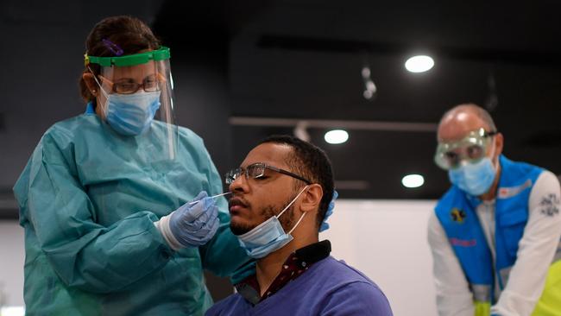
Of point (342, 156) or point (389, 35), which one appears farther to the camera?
point (342, 156)

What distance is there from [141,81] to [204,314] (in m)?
0.71

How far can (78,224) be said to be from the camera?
1885mm

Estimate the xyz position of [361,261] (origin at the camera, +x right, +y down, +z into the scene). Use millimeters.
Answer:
(447, 572, 4031)

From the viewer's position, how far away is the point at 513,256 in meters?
3.15

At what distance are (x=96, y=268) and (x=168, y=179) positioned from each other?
385 millimetres

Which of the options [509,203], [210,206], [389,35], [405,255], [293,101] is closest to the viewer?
[210,206]

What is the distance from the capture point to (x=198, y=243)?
192 cm

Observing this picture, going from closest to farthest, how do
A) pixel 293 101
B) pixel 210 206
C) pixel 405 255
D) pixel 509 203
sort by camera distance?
pixel 210 206 < pixel 509 203 < pixel 405 255 < pixel 293 101

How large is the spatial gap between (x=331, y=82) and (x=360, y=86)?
0.98 feet

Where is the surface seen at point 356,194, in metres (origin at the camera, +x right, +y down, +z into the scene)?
(0.97, 0.47, 9.30)

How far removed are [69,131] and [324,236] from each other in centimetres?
203

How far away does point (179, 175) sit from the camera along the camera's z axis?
216 cm

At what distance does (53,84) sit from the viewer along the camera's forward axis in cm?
461

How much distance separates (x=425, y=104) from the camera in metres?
6.54

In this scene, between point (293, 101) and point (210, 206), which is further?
point (293, 101)

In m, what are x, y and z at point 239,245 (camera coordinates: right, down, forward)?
(-0.12, 0.26, 2.19)

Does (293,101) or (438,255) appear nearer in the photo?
(438,255)

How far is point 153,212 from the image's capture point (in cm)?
204

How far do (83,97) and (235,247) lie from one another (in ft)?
2.11

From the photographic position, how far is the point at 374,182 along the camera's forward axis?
8922 millimetres

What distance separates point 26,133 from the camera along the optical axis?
5.73 m

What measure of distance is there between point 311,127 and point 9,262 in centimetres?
370
